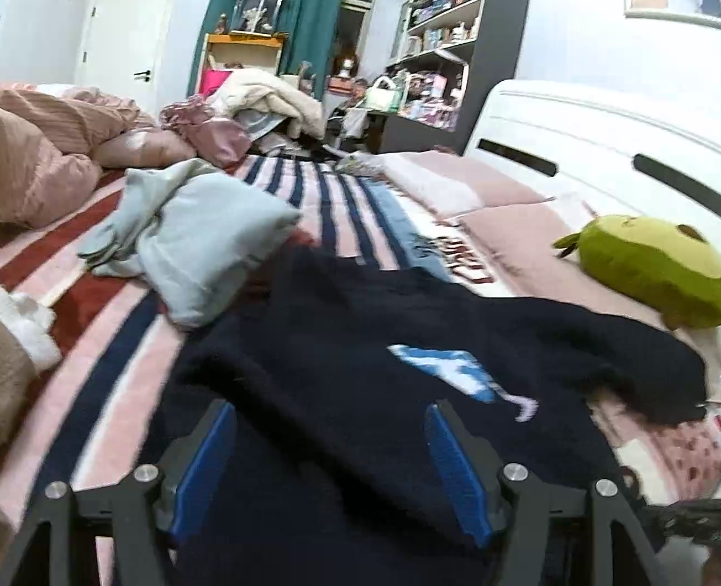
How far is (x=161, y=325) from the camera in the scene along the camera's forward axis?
291 millimetres

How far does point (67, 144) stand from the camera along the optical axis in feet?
1.50

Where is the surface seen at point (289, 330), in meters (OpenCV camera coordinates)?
(-0.058, 0.030, 0.271)

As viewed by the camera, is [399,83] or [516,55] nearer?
[516,55]

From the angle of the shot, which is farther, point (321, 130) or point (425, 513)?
point (321, 130)

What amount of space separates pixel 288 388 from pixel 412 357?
15.2 cm

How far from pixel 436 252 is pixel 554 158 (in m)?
0.72

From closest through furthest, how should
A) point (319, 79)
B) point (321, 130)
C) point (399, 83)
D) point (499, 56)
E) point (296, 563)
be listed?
point (296, 563) < point (499, 56) < point (321, 130) < point (399, 83) < point (319, 79)

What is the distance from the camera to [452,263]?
63.3cm

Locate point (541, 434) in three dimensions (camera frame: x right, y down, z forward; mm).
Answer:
(175, 129, 267)

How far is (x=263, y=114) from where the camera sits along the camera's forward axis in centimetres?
157.8

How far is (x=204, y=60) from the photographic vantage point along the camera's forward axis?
208.2cm

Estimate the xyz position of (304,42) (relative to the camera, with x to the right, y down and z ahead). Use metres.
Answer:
(-0.409, -2.118, 2.255)

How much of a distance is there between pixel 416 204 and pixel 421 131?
0.67 m

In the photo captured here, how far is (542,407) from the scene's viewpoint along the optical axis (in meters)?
0.30

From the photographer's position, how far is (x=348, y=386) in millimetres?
237

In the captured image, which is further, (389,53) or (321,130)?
(389,53)

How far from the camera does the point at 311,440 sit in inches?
7.54

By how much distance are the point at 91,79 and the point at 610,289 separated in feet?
12.46

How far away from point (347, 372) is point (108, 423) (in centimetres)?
18.7

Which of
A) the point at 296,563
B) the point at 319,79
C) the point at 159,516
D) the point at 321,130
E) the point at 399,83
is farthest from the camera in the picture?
the point at 319,79

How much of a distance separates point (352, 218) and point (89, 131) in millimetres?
662

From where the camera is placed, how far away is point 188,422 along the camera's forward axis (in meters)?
0.20
